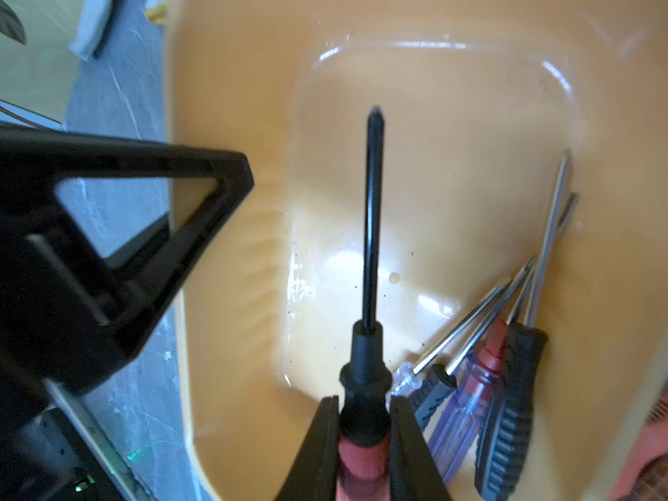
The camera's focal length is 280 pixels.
Q: For this photo, is the point at (101, 321) or the point at (650, 416) closer to the camera?
A: The point at (101, 321).
Q: The point at (112, 223) closer than the point at (389, 453)? True or false?
A: False.
Q: Now determine: the point at (504, 147) or the point at (411, 380), which is farther from the camera?
A: The point at (411, 380).
Q: How far do you reckon the point at (504, 147) is from the point at (650, 416)?
A: 13.0 centimeters.
Q: In this picture, how far from the camera is the point at (244, 90)?
A: 12.6 centimeters.
